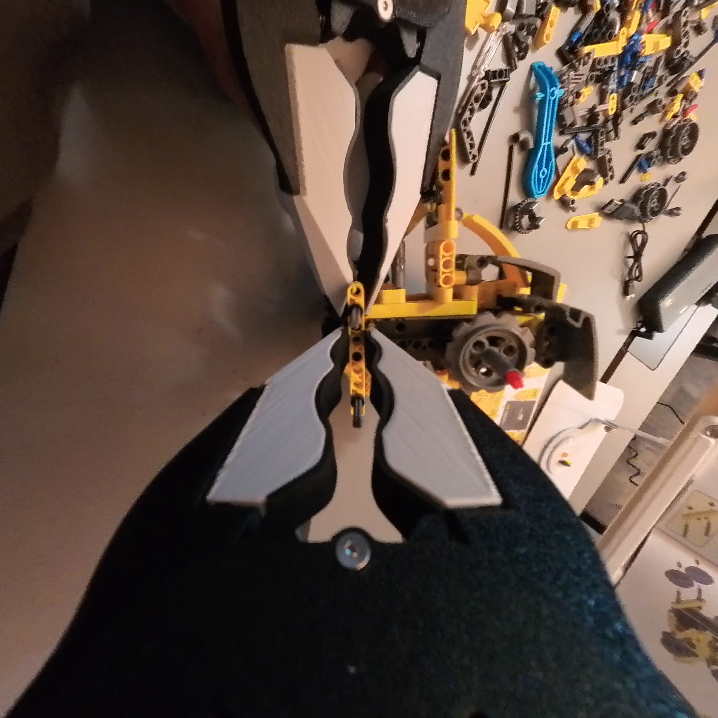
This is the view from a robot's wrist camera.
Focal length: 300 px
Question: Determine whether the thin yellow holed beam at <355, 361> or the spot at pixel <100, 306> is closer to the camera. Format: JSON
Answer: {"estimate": "thin yellow holed beam at <355, 361>"}

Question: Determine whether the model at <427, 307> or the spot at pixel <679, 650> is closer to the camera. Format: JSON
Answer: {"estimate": "model at <427, 307>"}

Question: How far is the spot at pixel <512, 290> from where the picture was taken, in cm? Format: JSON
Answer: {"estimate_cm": 16.5}

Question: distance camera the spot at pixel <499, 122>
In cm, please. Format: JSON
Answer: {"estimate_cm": 24.6}

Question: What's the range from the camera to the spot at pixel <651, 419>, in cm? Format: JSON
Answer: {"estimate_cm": 205.2}

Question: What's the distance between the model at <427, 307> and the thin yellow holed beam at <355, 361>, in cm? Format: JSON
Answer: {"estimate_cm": 5.3}

